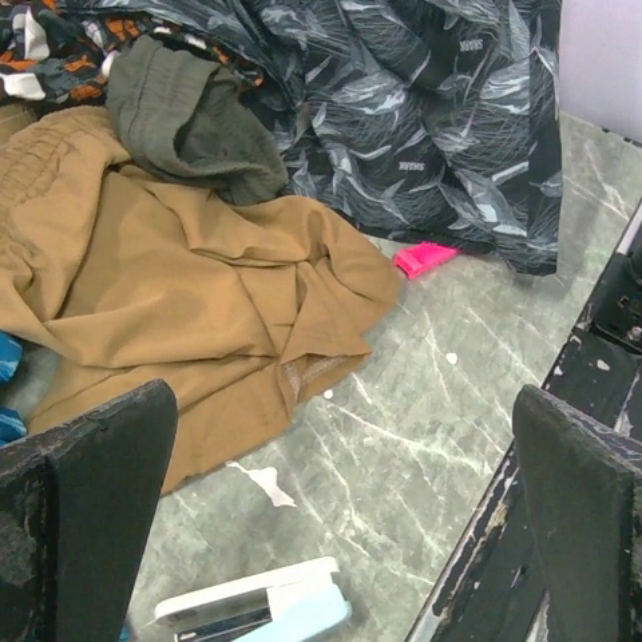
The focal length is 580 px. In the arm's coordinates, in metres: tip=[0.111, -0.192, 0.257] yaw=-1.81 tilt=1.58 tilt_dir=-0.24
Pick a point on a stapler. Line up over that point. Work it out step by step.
Stapler: at (282, 605)
Spot straight below the gripper: (300, 608)
Error right in the image ≈ -0.009 m
Error up in the image ≈ 0.001 m
Image right, in the arm's axes = (cos(yaw), sin(yaw)) = (cos(-1.81), sin(-1.81)) = (-0.237, -0.972)
Image up, in the arm's axes = (-sin(yaw), cos(yaw)) = (0.972, -0.237)
Move = error right × image right + error up × image up = -0.009 × (-0.237, -0.972) + 0.001 × (0.972, -0.237) = (0.003, 0.009) m
New position = tip + move = (0.111, -0.192) + (0.003, 0.009) = (0.114, -0.183) m
Distance to move = √(0.003² + 0.009²) = 0.009 m
Already lined up (within 0.02 m)? 0.009 < 0.02, so yes
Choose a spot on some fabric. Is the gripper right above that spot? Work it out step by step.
Fabric: at (195, 139)
Spot straight below the gripper: (300, 608)
Error right in the image ≈ -0.119 m
Error up in the image ≈ 0.343 m
Image right, in the arm's axes = (cos(yaw), sin(yaw)) = (cos(-1.81), sin(-1.81)) = (-0.237, -0.972)
Image up, in the arm's axes = (-sin(yaw), cos(yaw)) = (0.972, -0.237)
Move = error right × image right + error up × image up = -0.119 × (-0.237, -0.972) + 0.343 × (0.972, -0.237) = (0.362, 0.034) m
New position = tip + move = (0.111, -0.192) + (0.362, 0.034) = (0.473, -0.158) m
Distance to move = √(0.362² + 0.034²) = 0.364 m
Lined up (within 0.02 m)? 0.364 ≥ 0.02, so no
